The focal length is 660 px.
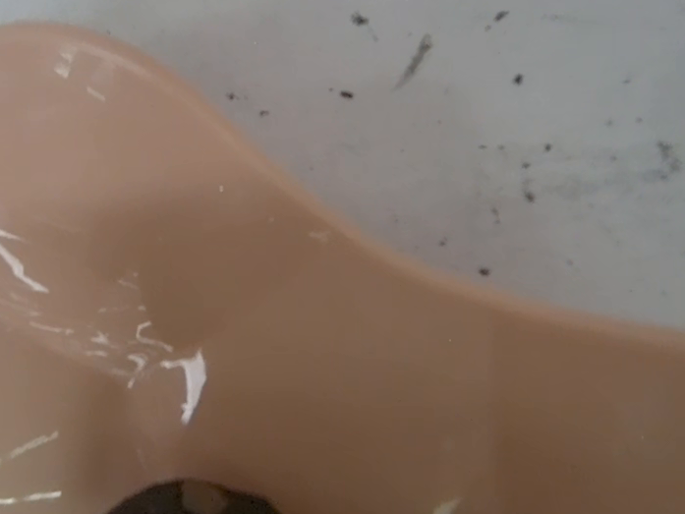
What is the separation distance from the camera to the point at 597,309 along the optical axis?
0.14 m

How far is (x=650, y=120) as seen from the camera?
0.458ft

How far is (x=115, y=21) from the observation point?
0.14 m

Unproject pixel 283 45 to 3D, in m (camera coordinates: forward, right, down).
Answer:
(0.140, -0.014, -0.042)

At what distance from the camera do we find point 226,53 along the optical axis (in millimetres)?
140

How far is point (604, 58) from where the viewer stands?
0.14m

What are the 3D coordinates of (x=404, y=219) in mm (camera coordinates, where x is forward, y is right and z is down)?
(137, 10, -7)

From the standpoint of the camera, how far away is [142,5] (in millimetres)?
140

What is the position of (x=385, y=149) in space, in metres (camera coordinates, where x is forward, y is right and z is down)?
(0.138, 0.007, -0.020)

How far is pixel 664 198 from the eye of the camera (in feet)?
0.45

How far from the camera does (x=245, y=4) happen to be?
0.14m

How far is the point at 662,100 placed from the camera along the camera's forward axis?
14.0 centimetres
